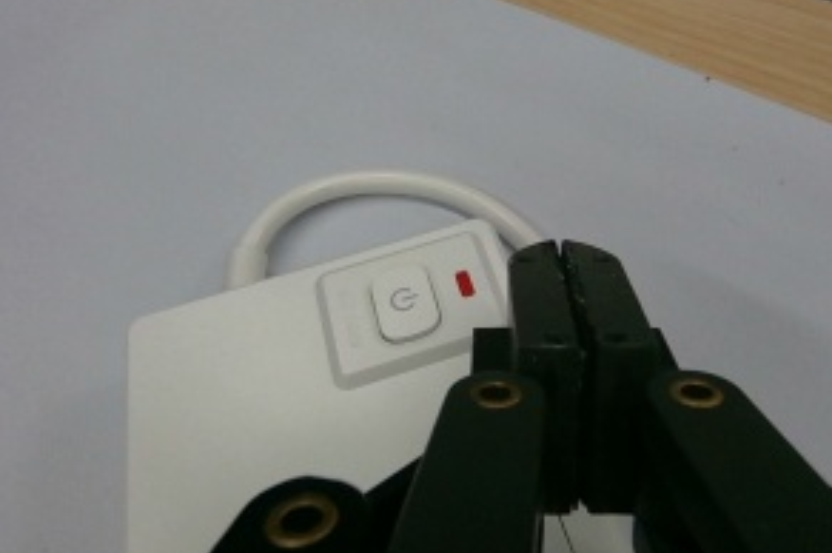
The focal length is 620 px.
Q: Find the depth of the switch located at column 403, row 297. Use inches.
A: About 5.2 inches.
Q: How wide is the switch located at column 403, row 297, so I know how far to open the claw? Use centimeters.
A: About 1.3 centimeters.
